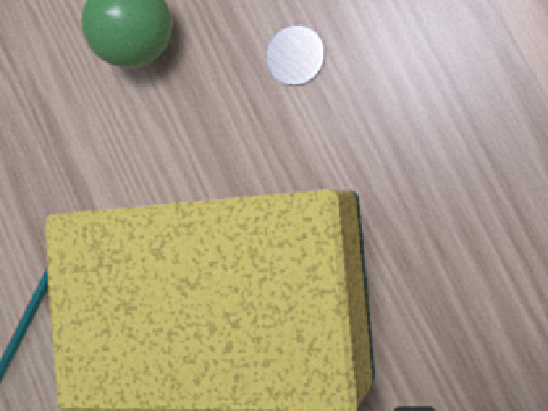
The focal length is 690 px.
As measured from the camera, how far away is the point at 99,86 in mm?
270

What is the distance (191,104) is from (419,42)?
86 millimetres

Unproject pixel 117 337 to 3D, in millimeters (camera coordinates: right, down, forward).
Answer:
(-51, 43, 225)

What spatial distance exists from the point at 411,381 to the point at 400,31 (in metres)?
0.12

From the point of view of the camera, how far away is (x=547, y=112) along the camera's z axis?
22.3cm

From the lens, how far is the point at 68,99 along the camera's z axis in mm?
274

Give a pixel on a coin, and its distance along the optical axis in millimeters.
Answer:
(295, 55), 244 millimeters

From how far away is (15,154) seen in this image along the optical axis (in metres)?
0.28

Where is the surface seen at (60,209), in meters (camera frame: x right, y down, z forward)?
(-0.086, 0.002, 0.276)

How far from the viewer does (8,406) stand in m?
0.28

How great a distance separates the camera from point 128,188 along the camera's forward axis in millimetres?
267

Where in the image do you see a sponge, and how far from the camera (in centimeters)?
[212, 306], 21.5 centimeters

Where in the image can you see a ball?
(126,21)

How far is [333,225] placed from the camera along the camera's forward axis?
204 millimetres

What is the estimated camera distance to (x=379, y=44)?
0.24 meters
